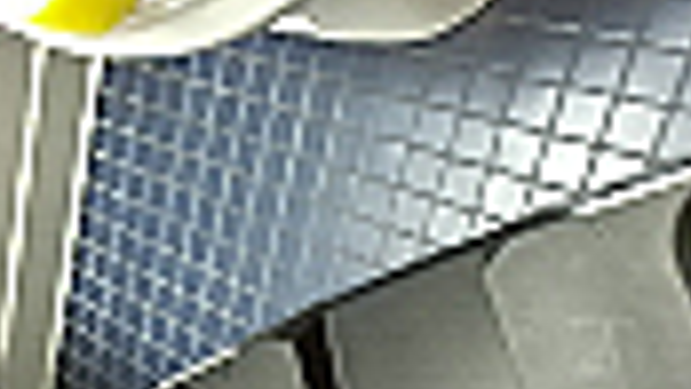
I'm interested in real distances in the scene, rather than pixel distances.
As the crow flies, the spot at pixel (266,250) to the spot at pixel (250,289) is 6.8cm.
The spot at pixel (448,289) sits 59.2cm from the camera.
The picture puts the spot at pixel (472,51) at a depth of 81.8cm.
In camera coordinates, the spot at pixel (266,250) has a depth of 98.5cm.
Measured from the camera, the farther of the spot at pixel (353,3) and the spot at pixel (250,289) is the spot at pixel (250,289).
The distance of the spot at pixel (353,3) from the spot at pixel (591,67) is about 27.0cm.
